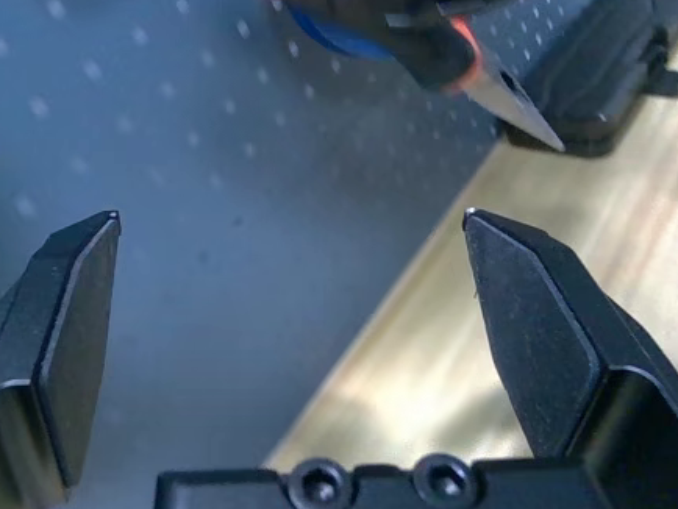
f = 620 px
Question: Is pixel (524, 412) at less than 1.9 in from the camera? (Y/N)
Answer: N

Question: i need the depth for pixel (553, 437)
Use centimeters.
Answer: ~10.0 cm

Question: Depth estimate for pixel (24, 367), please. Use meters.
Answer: ~0.078 m

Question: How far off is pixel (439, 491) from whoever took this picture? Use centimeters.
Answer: ~6.4 cm

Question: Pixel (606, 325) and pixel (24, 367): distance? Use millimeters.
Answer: ~81 mm

